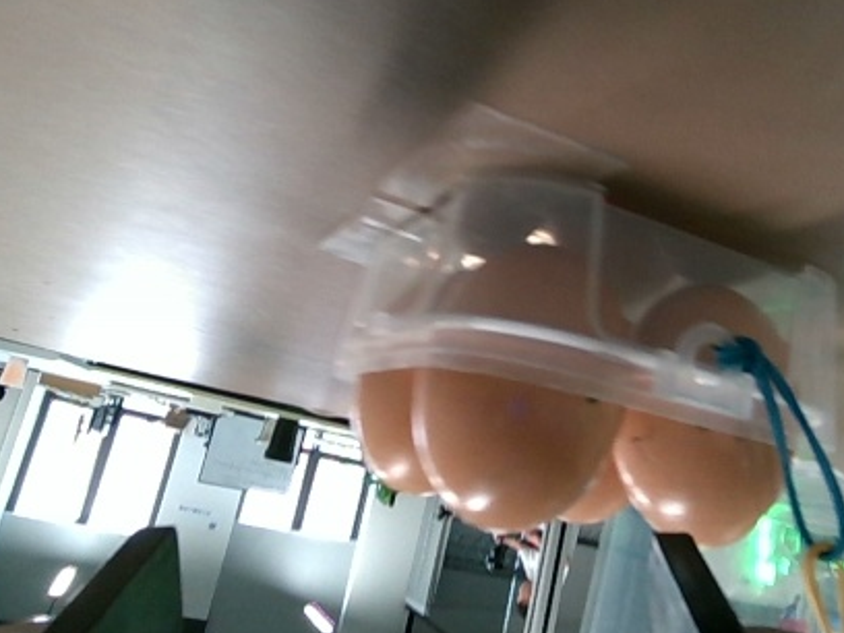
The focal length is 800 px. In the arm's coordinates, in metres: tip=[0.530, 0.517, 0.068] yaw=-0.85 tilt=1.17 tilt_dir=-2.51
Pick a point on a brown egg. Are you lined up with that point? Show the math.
Brown egg: pixel (702, 483)
Where the gripper would land if it went straight down: (435, 488)
Gap right in the image ≈ 0.054 m
Gap up in the image ≈ 0.001 m
Image right, in the arm's axes = (cos(yaw), sin(yaw)) = (cos(-0.85), sin(-0.85)) = (0.660, -0.751)
Image up, in the arm's axes = (-sin(yaw), cos(yaw)) = (0.751, 0.660)
Move = gap right * image right + gap up * image up = 0.054 * (0.660, -0.751) + 0.001 * (0.751, 0.660) = (0.036, -0.040) m
New position = tip + move = (0.530, 0.517) + (0.036, -0.040) = (0.566, 0.477) m
Length of the move = sqrt(0.036^2 + (-0.040)^2) = 0.054 m
Lined up (within 0.02 m)? 0.054 >= 0.02, so no
